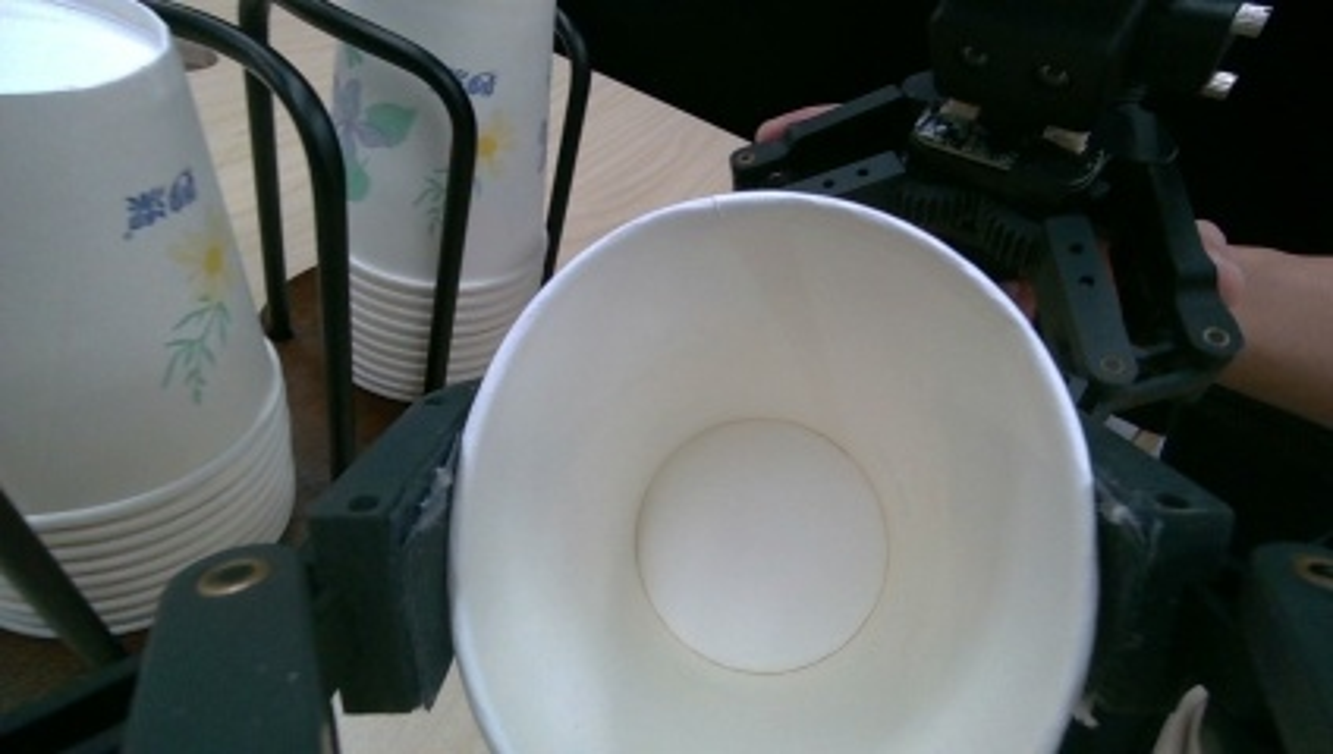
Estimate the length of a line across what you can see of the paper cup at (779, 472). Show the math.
Physical size ≈ 6.8 cm
Opposite edges: (460, 472), (1089, 472)
Size in pixels = 1089 − 460 = 629 px
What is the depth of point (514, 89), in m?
0.179
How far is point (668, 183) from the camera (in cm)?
44.5
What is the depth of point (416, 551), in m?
0.069
